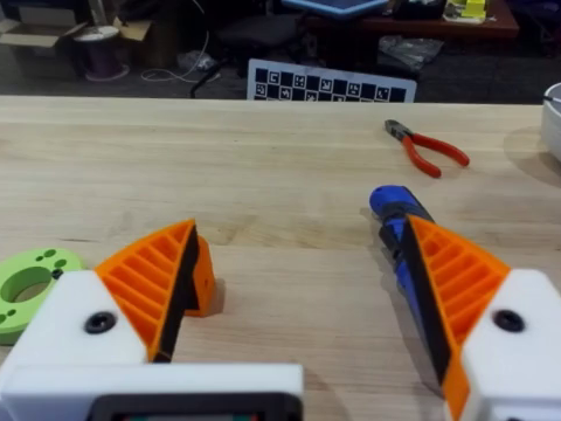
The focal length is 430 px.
If you stretched a string from the spot at <433, 71> straight to the spot at <19, 28>, how long would it be?
around 3.01 m
What's the distance between the spot at <514, 254> and the spot at <284, 78>?
around 1.31 m
Is the spot at <503, 89> more than 1 m from where the picture was taken? Answer yes or no.
yes
